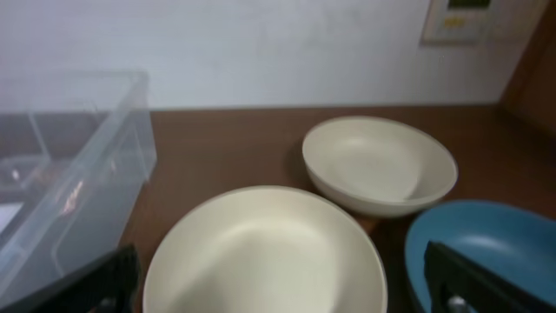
(1) You're trying to reach the white bowl seen at <267, 252>. Move left or right?
Solution: Left
(2) tcp to the white bowl seen at <267, 252> along the approach axis, how far
Solution: ~6.5 in
